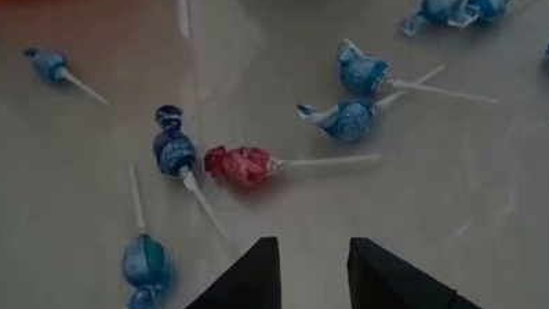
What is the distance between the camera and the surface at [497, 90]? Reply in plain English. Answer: That's 229 mm.
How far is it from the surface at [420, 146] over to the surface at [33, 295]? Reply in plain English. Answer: I get 190 mm.
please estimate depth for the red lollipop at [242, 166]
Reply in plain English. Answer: The depth is 204 mm.
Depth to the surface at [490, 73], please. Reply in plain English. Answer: The camera is 236 mm from the surface at [490, 73].
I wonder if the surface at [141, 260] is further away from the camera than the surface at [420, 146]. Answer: No.
